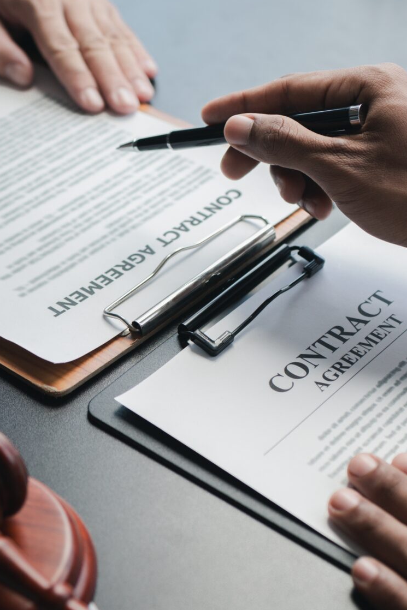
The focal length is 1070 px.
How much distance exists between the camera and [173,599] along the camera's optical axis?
0.61 m

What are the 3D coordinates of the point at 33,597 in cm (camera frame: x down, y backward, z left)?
(15, -56, 9)

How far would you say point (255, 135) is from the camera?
0.81m

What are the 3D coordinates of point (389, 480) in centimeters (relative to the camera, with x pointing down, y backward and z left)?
(10, -64, -11)

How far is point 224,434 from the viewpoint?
2.27 feet

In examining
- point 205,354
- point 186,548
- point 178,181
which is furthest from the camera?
point 178,181

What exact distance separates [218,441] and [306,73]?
0.32 m

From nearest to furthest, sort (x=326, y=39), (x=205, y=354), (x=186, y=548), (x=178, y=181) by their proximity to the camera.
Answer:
(x=186, y=548) → (x=205, y=354) → (x=178, y=181) → (x=326, y=39)

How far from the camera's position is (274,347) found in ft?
2.47

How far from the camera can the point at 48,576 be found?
586mm

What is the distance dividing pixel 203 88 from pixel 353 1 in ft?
0.76

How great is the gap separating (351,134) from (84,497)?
0.34 metres

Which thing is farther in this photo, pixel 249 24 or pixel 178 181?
pixel 249 24

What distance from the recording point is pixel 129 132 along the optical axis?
976mm

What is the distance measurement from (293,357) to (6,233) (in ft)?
0.87

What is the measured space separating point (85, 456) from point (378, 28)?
62cm

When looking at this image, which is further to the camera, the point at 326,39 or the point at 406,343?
the point at 326,39

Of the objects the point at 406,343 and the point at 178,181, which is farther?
the point at 178,181

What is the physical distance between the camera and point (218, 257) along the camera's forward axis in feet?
2.72

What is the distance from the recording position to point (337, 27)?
1.11m

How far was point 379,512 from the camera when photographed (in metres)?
0.62

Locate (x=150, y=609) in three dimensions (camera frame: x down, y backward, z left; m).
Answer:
(0.17, -0.61, 0.03)

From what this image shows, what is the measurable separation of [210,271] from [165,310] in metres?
0.05
